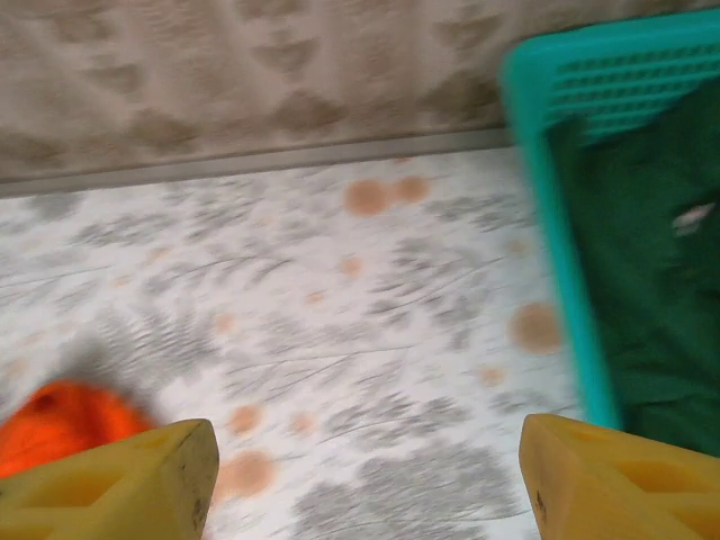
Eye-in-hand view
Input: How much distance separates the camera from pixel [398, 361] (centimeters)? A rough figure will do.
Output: About 34 centimeters.
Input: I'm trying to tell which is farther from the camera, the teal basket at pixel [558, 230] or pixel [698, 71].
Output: Pixel [698, 71].
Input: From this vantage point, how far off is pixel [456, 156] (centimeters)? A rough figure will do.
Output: About 40 centimeters.
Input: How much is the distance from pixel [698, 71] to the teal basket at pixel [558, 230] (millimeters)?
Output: About 199 millimeters.
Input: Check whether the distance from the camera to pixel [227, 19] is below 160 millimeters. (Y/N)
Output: N.
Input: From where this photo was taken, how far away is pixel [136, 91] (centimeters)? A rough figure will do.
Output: About 37 centimeters.
